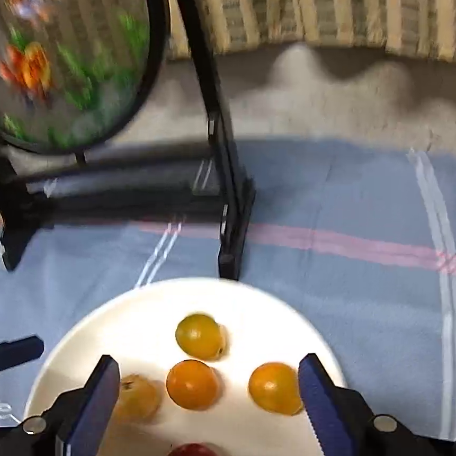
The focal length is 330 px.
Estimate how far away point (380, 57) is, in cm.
61.1
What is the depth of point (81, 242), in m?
0.413
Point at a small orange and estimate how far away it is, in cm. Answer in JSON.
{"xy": [189, 383], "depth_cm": 22.5}
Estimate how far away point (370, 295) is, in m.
0.261
